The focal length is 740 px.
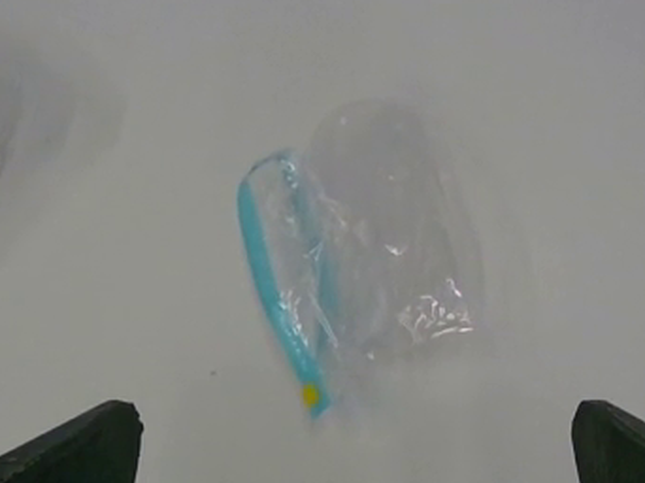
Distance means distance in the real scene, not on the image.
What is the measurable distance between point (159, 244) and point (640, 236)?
1.145 feet

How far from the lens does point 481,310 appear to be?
0.488 m

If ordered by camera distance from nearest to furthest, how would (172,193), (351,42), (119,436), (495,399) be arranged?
(119,436)
(495,399)
(172,193)
(351,42)

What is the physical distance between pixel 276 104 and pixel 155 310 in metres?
0.203

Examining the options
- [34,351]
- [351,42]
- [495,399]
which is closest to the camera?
[495,399]

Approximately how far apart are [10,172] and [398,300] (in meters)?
0.355

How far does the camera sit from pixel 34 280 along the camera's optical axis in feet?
1.881

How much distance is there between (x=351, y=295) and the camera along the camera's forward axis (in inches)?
20.20

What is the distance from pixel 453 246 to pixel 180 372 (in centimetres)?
20.9

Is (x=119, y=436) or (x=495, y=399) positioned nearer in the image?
(x=119, y=436)

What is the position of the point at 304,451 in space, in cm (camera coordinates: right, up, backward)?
(-1.1, -13.3, -45.7)

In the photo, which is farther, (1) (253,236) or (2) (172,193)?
(2) (172,193)

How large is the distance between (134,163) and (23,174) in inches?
3.85

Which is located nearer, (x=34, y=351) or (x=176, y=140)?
(x=34, y=351)

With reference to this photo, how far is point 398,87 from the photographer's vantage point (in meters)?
0.612

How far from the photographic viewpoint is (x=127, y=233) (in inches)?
22.90

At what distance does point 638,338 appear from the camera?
45.7 cm

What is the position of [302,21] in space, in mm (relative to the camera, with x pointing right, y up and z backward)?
(-16, 193, -678)

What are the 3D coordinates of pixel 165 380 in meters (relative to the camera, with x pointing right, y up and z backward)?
(-0.107, -0.095, -0.505)

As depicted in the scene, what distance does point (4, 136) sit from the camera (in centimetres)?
66.7

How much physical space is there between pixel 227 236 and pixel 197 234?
0.079 feet

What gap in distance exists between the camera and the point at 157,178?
0.607 metres

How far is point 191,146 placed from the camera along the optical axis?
61.9 cm
